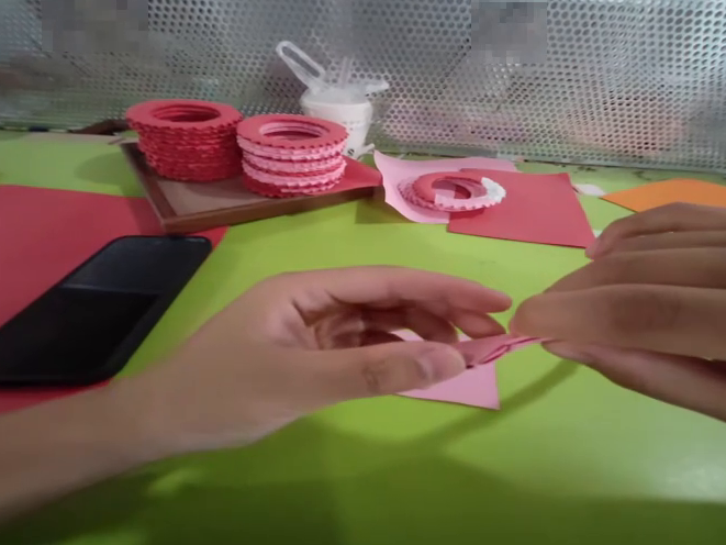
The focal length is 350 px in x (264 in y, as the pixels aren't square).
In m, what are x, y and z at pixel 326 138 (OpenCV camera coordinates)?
(-0.036, -0.184, 0.353)

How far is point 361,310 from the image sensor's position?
0.140 m

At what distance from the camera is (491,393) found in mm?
194

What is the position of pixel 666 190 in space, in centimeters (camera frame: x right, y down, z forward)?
(43.0, -15.3, 43.8)

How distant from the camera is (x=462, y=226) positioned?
355mm

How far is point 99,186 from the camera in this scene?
1.367 feet

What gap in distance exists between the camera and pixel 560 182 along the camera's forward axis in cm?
43.5

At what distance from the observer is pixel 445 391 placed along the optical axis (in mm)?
197

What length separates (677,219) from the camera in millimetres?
97

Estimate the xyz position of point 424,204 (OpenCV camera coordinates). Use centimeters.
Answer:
(7.1, -10.2, 38.0)

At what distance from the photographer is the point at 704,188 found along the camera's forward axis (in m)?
0.451

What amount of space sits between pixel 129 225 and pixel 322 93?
11.93 inches

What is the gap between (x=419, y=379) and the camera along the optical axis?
0.093m
